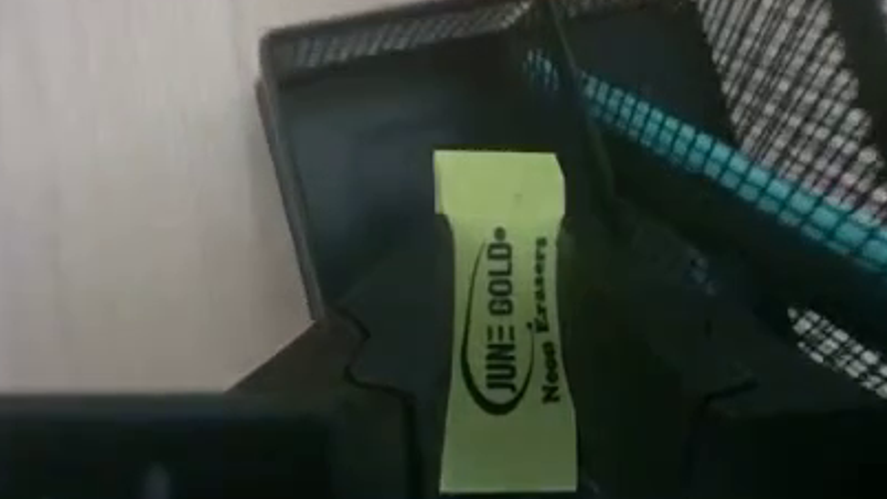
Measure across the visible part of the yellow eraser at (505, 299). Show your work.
Actual span ≈ 4.7 cm
Opposite edges: (502, 152), (509, 494)
Span in the image = √((509 - 502)² + (494 - 152)²) = 342 px
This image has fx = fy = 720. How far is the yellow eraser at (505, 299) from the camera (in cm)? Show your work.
Depth = focal length · actual span / span in the image = 720 · 4.7 / 342 = 9.9 cm
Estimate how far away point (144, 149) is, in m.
0.142
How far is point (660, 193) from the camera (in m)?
0.127
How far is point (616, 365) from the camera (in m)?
0.079
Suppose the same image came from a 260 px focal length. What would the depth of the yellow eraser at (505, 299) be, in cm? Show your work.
Depth = focal length · actual span / span in the image = 260 · 4.7 / 342 = 3.6 cm
